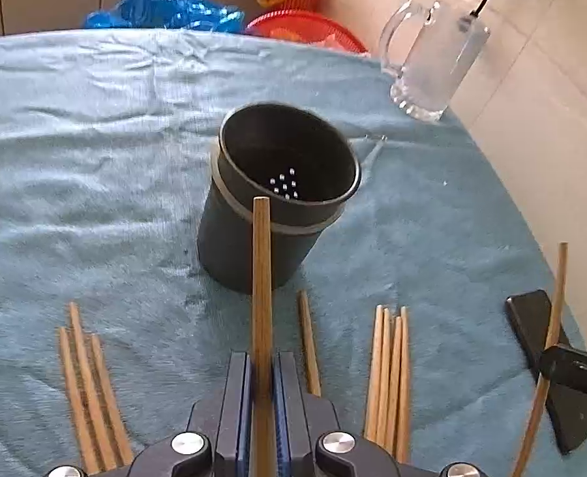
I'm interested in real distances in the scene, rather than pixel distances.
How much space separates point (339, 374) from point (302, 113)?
16.7 cm

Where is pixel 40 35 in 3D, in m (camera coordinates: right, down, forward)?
(-0.309, -0.261, 0.382)

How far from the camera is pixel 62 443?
170 mm

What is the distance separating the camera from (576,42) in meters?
0.43

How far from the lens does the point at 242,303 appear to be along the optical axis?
26.1 centimetres

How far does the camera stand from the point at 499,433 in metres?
0.26

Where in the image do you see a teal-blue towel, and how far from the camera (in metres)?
(38, 191), 0.258 metres

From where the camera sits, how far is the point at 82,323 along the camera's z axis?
215mm

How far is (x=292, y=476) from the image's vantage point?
0.225ft

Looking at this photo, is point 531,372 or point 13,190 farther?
point 531,372

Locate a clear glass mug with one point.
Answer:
[430,61]

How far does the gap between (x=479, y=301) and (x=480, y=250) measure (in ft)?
0.21

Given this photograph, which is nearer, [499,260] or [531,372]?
[531,372]

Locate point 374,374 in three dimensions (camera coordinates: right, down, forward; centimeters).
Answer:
(5.5, 9.1, 25.6)

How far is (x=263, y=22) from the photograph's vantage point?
0.81 meters

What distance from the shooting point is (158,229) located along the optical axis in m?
0.27

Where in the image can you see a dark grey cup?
(276, 198)

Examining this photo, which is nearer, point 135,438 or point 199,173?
point 135,438

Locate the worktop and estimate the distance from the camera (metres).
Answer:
[6, 191], 0.248 metres

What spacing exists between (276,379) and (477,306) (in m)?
0.28

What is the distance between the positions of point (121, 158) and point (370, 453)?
298mm
